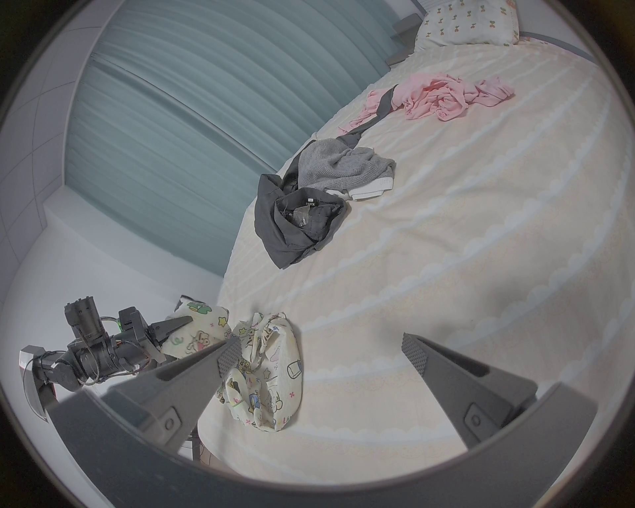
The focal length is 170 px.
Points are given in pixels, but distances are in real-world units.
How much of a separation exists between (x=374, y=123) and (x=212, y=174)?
146.1 cm

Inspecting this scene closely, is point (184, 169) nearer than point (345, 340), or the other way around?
point (345, 340)

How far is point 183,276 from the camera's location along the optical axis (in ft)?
5.93

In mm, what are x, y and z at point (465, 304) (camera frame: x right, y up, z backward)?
(141, -47, -127)

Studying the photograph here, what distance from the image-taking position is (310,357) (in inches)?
9.16

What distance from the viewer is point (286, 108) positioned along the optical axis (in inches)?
41.08

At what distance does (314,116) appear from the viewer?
1.11m

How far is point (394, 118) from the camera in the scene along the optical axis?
37.6 cm

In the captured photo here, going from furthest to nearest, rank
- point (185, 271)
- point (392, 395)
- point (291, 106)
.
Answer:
point (185, 271), point (291, 106), point (392, 395)

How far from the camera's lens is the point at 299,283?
1.098ft

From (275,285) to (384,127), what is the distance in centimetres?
51.6

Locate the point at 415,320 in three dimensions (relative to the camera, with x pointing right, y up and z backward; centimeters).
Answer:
(10.3, -6.9, -15.8)

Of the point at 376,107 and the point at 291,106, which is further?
the point at 291,106

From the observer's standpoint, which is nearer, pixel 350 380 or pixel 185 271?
pixel 350 380

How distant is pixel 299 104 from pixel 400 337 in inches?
59.65

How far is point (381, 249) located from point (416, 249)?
51mm

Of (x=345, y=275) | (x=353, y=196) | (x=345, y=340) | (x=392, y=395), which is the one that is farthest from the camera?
(x=353, y=196)

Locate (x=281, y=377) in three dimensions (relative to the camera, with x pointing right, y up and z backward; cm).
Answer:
(-5.2, -17.7, -21.2)

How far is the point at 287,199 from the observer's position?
33.3 centimetres

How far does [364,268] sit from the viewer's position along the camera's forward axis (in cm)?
24.1

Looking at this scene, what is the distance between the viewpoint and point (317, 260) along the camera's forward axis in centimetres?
32.8

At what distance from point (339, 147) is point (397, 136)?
14.0cm

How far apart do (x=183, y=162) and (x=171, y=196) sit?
15.91 inches
